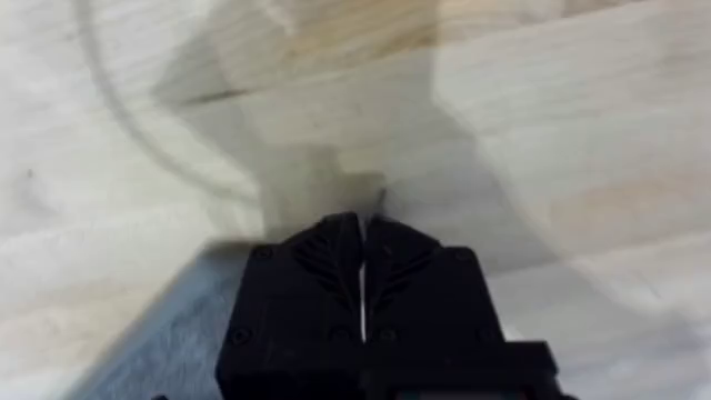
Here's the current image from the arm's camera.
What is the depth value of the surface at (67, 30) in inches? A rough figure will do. 6 inches
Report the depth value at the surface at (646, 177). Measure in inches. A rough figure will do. 8 inches
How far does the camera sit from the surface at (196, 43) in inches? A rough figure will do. 6 inches
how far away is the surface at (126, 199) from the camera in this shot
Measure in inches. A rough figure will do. 8 inches
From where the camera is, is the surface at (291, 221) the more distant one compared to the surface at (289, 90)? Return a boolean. true
